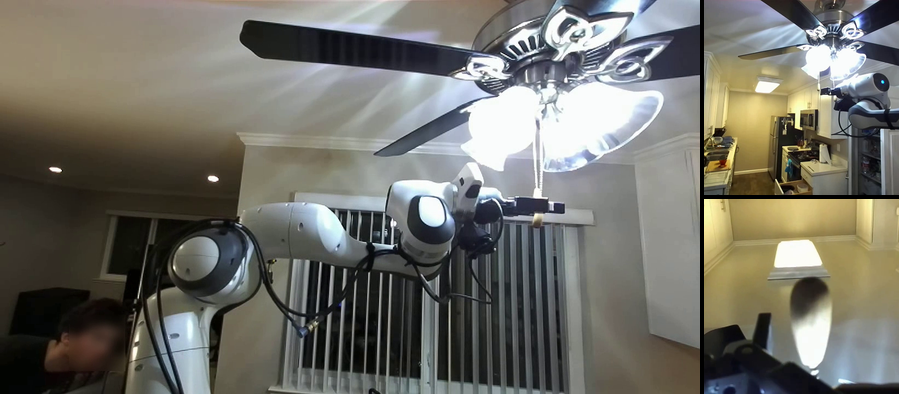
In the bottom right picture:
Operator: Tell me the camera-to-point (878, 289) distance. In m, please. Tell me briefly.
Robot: I'd say 2.1 m.
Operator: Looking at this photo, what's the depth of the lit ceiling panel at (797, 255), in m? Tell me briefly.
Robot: Roughly 3.0 m from the viewpoint.
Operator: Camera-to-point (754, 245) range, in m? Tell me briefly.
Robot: Around 4.2 m.
